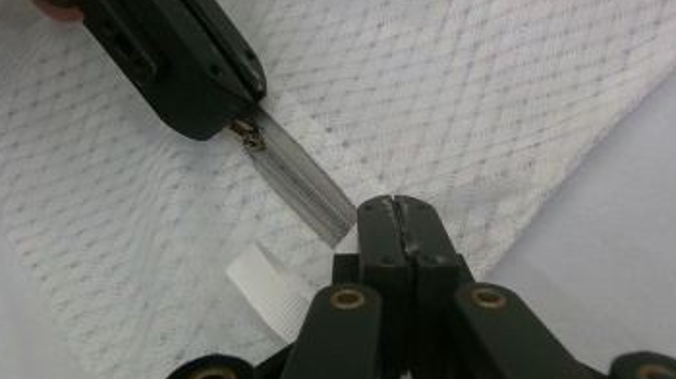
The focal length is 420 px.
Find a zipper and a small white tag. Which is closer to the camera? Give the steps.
Zipper: at (315, 198), depth ≈ 12.3 cm
Small white tag: at (279, 292), depth ≈ 9.1 cm
Compare the depths: 9.1 < 12.3
Closer to the camera: small white tag
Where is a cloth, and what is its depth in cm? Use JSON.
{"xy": [449, 91], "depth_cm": 13.2}
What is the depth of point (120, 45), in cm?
10.8
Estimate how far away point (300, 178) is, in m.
0.126
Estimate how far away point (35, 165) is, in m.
0.142
